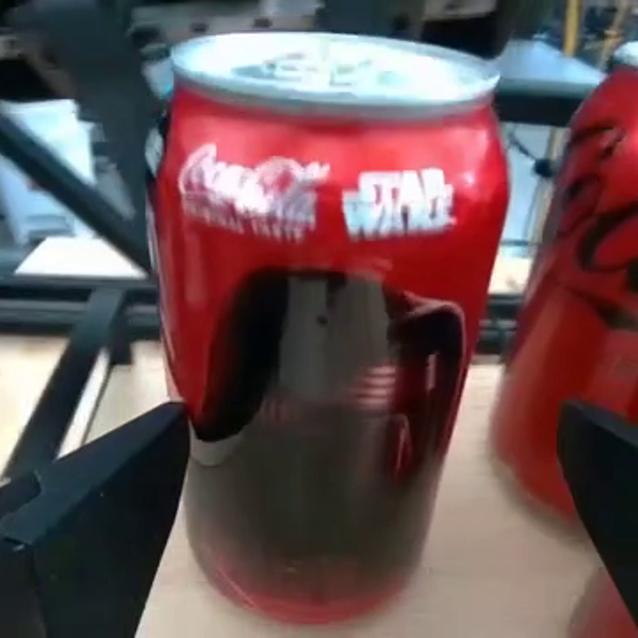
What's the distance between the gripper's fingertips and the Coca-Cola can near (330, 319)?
3.8 centimetres
